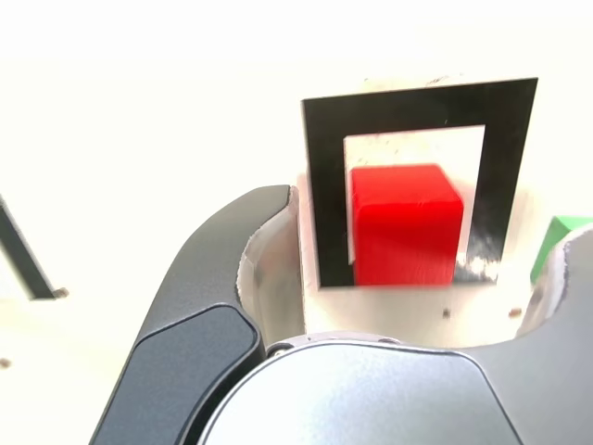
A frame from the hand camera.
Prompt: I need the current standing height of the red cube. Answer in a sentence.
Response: I'd say 4.1 cm.

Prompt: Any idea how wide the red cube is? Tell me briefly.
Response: Close to 4.1 cm.

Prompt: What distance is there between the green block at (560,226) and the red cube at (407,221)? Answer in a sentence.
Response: They're about 9.1 cm apart.

